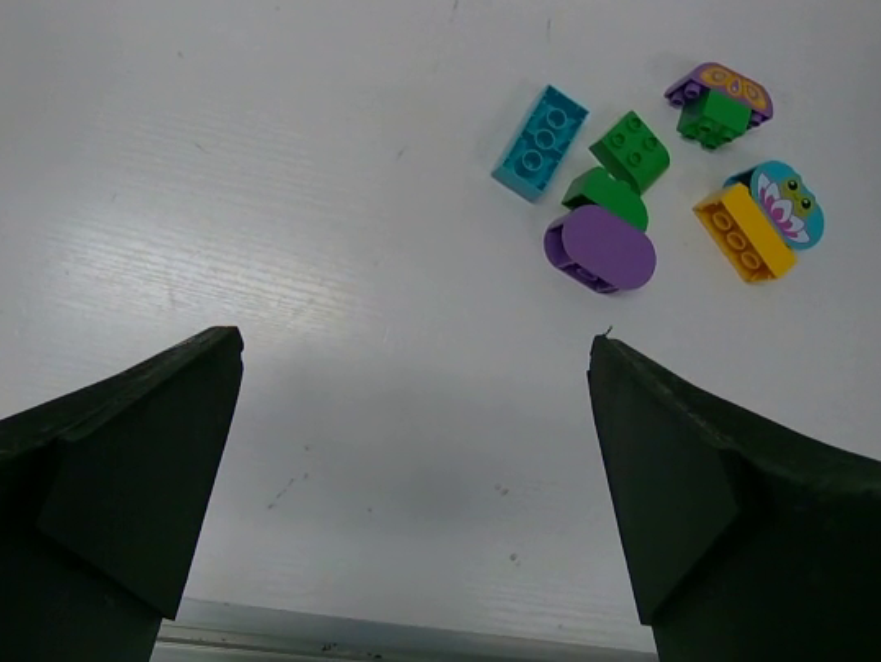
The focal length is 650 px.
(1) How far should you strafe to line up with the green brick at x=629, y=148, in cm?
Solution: 12.5 cm right.
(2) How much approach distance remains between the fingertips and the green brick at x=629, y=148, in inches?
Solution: 9.4 in.
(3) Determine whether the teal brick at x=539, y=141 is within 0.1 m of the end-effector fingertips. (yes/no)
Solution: No.
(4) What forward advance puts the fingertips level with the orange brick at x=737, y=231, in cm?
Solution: 20.2 cm.
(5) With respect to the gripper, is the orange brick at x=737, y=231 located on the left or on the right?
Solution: Right.
